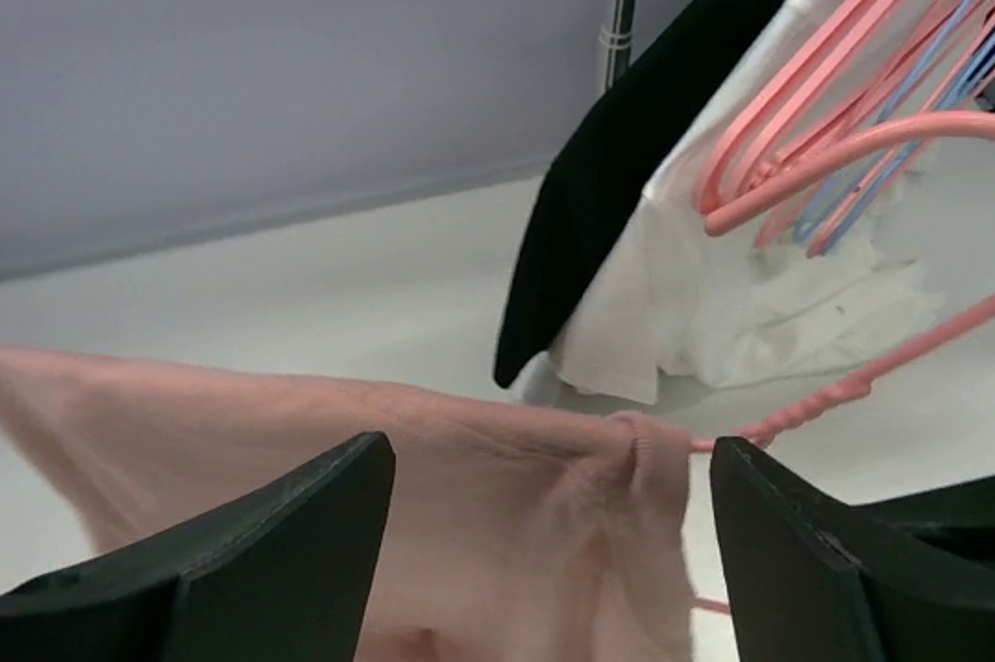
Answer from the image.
<question>how far ahead of the gripper tips is the white garment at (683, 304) along its axis
I need it in centimeters.</question>
<answer>about 27.0 centimetres</answer>
<question>What's the left-right separation from the fingertips to the white garment in centimeters?</question>
<answer>7.9 centimetres to the right</answer>
